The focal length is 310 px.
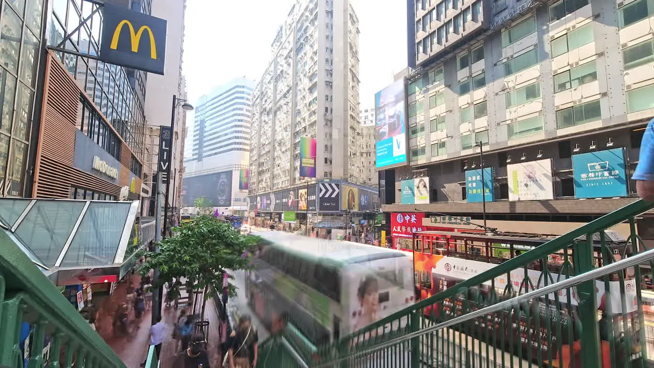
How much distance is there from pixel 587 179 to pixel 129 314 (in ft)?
84.0

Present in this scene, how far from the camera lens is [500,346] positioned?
97.8 inches

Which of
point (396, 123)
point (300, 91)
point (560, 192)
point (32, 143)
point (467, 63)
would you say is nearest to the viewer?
point (32, 143)

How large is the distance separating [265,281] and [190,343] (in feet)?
14.0

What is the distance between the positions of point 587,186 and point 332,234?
2483 cm

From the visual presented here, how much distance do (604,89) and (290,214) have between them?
4207cm

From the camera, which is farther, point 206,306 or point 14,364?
point 206,306

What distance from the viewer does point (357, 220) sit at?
5297 centimetres

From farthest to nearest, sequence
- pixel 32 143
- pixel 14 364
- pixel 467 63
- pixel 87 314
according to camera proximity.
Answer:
pixel 467 63 → pixel 87 314 → pixel 32 143 → pixel 14 364

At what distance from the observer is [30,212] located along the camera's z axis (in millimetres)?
6023

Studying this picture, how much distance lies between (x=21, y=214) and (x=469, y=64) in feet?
100

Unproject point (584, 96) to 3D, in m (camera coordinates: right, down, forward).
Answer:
(16.16, -5.49, 19.27)

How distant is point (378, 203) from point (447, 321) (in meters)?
63.2

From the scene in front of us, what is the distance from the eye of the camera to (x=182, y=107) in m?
16.5

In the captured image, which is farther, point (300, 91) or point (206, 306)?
point (300, 91)

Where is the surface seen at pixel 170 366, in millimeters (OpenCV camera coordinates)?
(-4468, 5213, 8797)

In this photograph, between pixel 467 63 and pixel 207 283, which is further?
pixel 467 63

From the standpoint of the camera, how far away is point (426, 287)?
476 inches

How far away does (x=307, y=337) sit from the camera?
8.41m

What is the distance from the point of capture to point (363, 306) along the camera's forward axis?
27.6 ft

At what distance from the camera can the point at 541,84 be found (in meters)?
21.5

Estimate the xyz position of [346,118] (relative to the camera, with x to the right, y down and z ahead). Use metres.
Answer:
(3.34, -11.43, 53.50)

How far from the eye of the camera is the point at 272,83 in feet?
240
